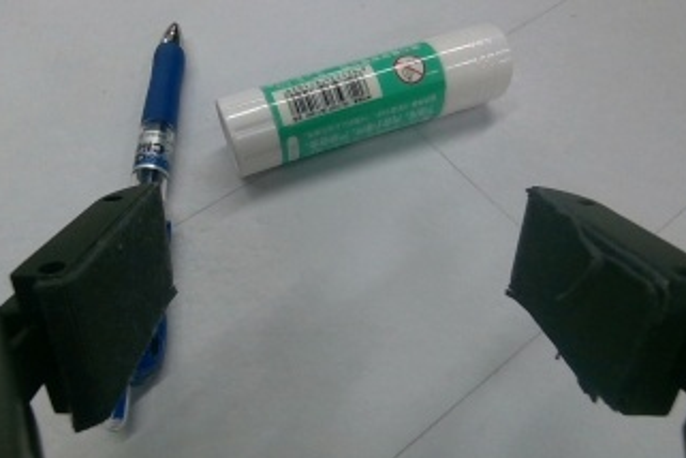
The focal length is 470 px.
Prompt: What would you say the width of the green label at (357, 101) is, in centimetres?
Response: Something like 2.3 centimetres.

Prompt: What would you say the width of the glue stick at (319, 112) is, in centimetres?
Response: Something like 2.3 centimetres.

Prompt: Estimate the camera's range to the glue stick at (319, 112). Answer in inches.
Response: About 5.6 inches from the camera.

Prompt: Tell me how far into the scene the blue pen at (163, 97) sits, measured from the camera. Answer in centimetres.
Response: Looks like 16.0 centimetres.

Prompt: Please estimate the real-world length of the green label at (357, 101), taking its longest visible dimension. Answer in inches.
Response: Roughly 2.2 inches.

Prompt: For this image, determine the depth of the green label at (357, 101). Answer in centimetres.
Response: Its depth is about 14.3 centimetres.

